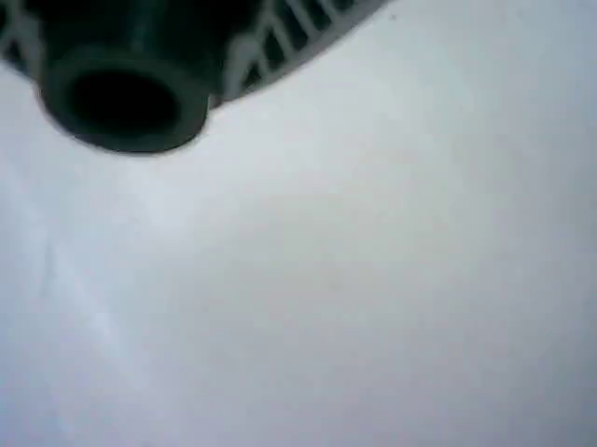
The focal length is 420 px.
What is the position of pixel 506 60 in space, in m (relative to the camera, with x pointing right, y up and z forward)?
(0.073, 0.053, 0.145)

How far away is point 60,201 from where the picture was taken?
0.181m

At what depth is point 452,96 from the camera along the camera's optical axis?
15.2 cm

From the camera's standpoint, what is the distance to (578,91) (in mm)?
150

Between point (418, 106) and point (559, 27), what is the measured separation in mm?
50

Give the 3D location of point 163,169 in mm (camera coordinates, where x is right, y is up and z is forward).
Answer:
(-52, 19, 171)

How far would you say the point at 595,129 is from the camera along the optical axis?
6.20 inches

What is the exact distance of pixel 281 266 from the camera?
0.198 meters

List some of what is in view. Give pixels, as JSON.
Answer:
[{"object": "dark sleeve", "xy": [126, 101]}]

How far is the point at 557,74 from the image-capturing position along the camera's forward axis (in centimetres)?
14.7

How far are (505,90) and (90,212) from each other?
171 mm

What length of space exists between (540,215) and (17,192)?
0.220m

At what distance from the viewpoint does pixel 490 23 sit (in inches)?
5.45

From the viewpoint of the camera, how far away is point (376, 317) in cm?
21.4

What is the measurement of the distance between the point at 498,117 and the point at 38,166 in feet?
0.589
